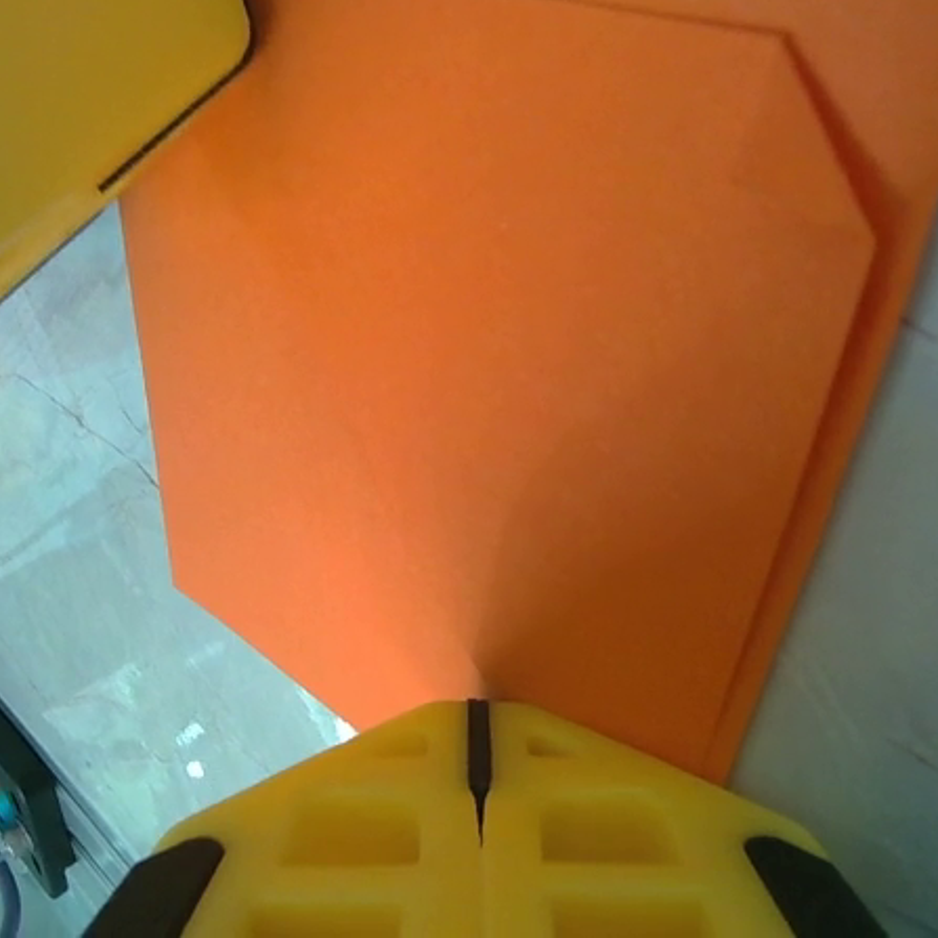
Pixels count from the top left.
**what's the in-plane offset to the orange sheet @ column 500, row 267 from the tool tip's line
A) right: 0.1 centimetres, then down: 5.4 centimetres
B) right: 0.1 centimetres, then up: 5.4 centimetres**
B)

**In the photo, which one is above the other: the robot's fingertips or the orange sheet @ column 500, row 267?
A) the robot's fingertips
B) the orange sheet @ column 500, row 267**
B)

